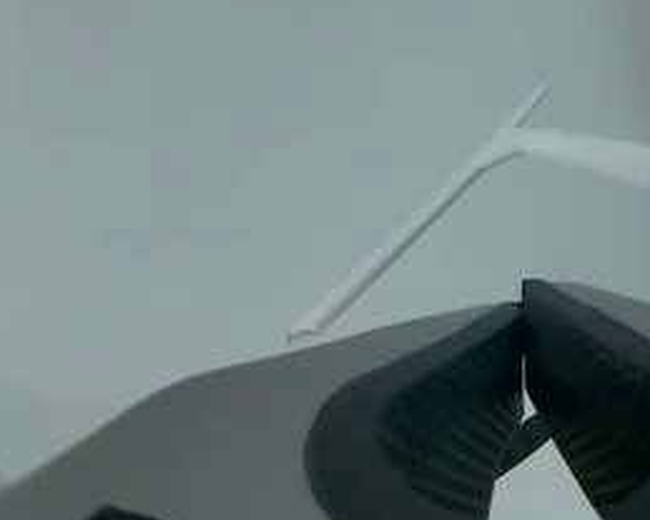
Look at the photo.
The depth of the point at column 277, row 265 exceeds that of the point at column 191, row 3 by 6.2 in.
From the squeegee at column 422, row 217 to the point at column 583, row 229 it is 15.4 in.
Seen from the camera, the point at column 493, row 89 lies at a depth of 24.8 in.
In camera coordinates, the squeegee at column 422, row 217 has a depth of 27.3 in.
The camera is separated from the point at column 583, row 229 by 28.8 in.
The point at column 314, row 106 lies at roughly 25.1 in from the camera.
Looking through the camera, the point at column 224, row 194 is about 27.0 in away.
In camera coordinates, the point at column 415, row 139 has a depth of 26.0 in.
